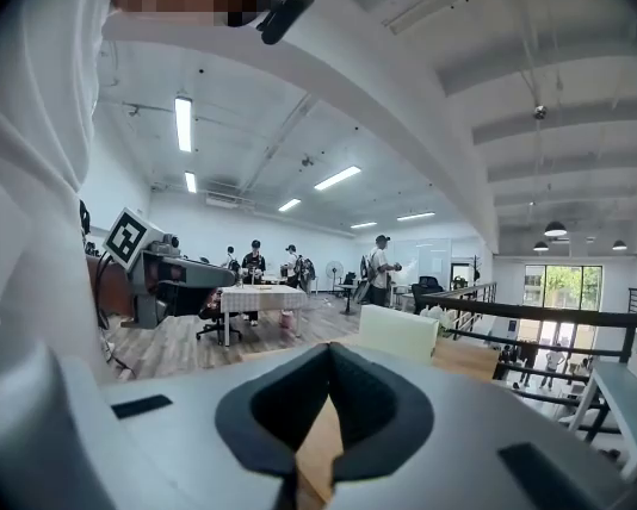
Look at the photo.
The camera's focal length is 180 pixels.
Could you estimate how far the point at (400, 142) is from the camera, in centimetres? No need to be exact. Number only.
112

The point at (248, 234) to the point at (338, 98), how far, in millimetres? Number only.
5403

